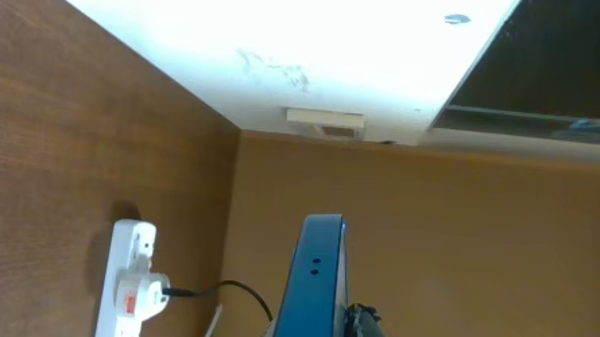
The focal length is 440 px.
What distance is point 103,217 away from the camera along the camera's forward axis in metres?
0.490

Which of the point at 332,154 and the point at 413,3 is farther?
the point at 332,154

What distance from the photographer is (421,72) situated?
45.4cm

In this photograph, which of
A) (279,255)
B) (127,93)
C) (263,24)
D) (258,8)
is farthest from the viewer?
(279,255)

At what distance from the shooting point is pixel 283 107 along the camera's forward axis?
69.2 cm

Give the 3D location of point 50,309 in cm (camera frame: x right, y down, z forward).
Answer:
(-23.2, 13.2, 42.2)

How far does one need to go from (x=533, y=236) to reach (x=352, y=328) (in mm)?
820

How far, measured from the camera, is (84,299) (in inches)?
18.47

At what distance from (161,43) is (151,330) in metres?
0.392

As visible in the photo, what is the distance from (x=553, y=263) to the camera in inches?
30.17

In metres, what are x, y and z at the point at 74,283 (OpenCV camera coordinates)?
(-0.225, 0.116, 0.452)

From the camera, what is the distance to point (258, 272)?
88.3 centimetres

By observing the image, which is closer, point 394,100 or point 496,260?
point 394,100

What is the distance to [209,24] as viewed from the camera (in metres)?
0.415

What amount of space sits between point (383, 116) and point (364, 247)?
0.293 meters

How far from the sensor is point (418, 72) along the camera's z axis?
0.455 meters

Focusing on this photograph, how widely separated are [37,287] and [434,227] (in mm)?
645

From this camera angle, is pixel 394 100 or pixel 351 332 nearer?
pixel 351 332

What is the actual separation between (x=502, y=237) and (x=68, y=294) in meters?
0.700

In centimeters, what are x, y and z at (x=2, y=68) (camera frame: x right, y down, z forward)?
(-22.4, -7.6, 34.7)

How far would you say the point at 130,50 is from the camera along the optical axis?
511 millimetres

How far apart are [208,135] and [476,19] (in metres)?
0.528

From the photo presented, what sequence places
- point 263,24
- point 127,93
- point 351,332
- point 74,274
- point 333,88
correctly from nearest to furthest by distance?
1. point 351,332
2. point 263,24
3. point 74,274
4. point 127,93
5. point 333,88
